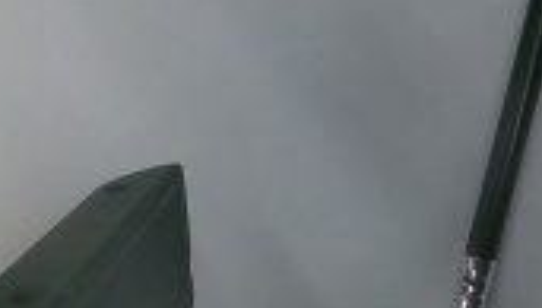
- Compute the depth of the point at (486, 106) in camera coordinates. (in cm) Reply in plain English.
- Relative to the camera, the point at (486, 106) sits at a depth of 12.4 centimetres.
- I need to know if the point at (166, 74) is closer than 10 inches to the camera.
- Yes
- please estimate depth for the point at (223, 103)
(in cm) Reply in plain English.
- The depth of the point at (223, 103) is 14.2 centimetres.
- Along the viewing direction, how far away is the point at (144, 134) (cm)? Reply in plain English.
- In camera coordinates, the point at (144, 134) has a depth of 14.9 centimetres.
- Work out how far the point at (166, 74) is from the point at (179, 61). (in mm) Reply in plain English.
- The straight-line distance between the point at (166, 74) and the point at (179, 61) is 4 millimetres.
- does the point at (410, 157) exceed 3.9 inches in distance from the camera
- Yes
